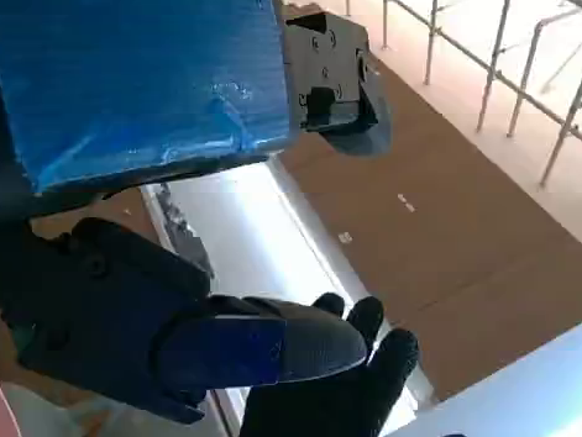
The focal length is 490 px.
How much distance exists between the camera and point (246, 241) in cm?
249.5

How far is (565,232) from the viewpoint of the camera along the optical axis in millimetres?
2114

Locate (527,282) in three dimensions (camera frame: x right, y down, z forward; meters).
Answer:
(0.981, 0.264, 1.982)

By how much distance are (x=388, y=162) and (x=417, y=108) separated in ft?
1.51

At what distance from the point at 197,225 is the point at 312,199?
0.64m

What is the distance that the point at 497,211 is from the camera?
7.291 ft

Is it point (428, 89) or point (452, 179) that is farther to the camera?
point (428, 89)

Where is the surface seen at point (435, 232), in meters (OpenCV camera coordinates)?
(0.656, 0.065, 2.189)

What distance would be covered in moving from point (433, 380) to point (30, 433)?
4.369 ft

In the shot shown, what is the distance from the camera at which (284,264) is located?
2366 millimetres

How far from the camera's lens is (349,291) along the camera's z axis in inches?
82.77

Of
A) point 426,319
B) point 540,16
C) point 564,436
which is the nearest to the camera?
point 564,436

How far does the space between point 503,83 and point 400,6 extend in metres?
0.99

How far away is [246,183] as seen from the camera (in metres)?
2.75

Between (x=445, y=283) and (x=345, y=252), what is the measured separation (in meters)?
0.45

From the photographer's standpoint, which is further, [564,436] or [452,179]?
[452,179]

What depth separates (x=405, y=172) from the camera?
2.43 metres

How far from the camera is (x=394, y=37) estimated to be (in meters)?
3.56

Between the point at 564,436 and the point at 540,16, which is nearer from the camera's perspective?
the point at 564,436

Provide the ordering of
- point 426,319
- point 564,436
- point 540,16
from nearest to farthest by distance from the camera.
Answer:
point 564,436 → point 426,319 → point 540,16

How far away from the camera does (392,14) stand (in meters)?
3.56

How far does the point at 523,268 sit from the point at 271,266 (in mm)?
1137

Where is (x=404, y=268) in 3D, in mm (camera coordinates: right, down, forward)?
(495, 218, 2099)
